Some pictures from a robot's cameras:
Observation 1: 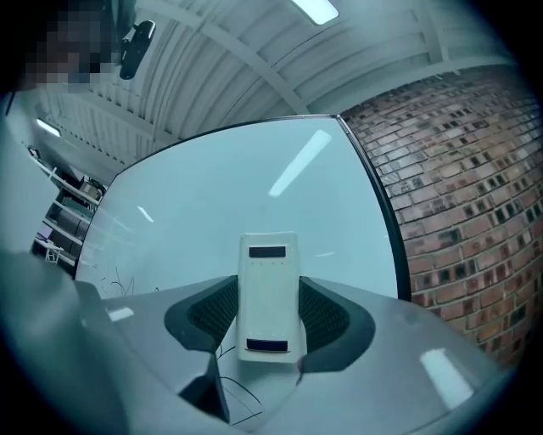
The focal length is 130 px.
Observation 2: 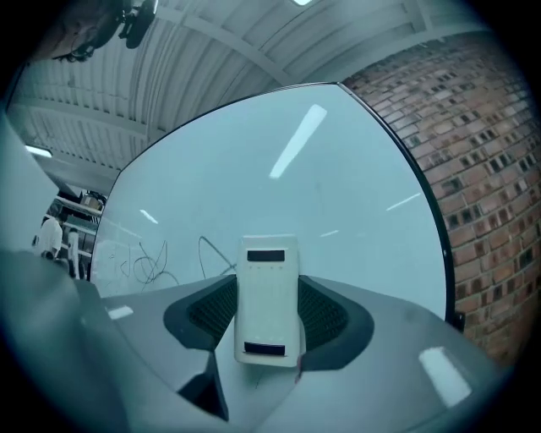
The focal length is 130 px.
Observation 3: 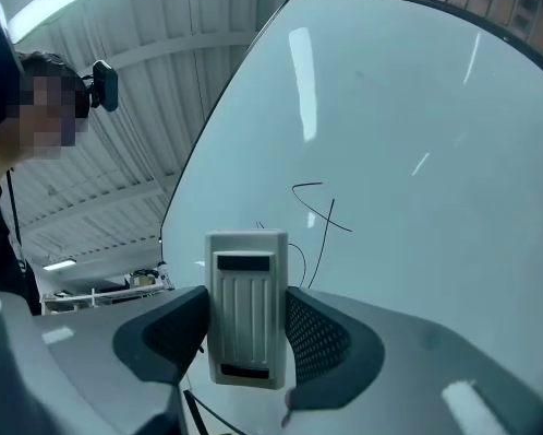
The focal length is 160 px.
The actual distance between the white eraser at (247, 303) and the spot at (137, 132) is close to 213.1cm.
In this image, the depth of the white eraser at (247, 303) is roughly 9.1cm.
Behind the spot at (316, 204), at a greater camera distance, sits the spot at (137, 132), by 113.7cm.
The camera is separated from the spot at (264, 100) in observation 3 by 27.3cm.
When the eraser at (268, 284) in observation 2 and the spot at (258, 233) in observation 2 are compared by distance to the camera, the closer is the eraser at (268, 284) in observation 2.
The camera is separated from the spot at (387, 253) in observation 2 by 10.2cm.
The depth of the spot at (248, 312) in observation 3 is 9.0cm.
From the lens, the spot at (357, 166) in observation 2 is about 14.6cm away.
